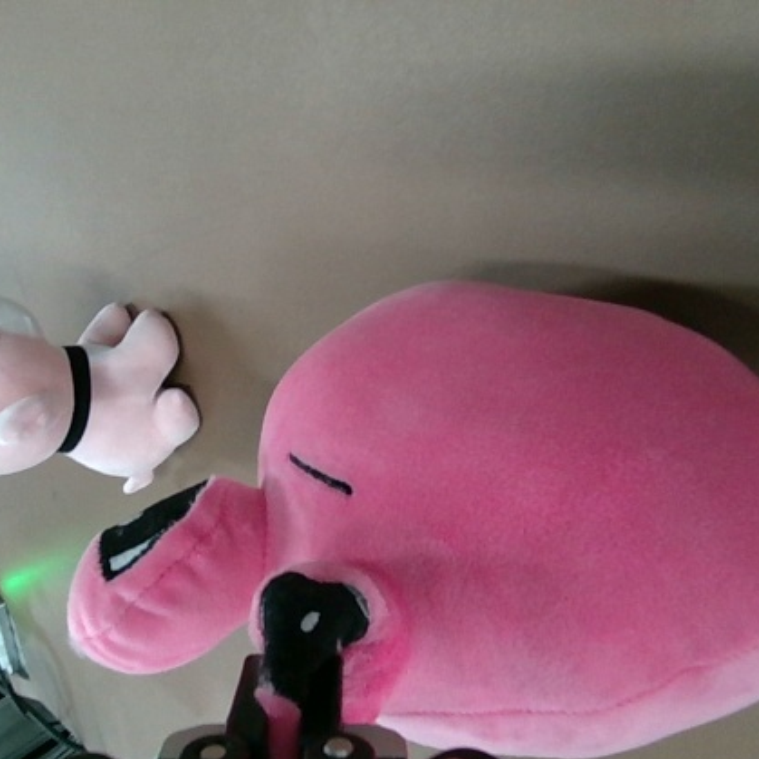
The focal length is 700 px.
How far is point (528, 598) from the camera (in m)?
0.164
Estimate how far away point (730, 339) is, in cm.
24.9
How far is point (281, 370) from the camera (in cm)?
42.5
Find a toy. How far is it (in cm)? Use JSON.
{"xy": [573, 528], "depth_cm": 16.5}
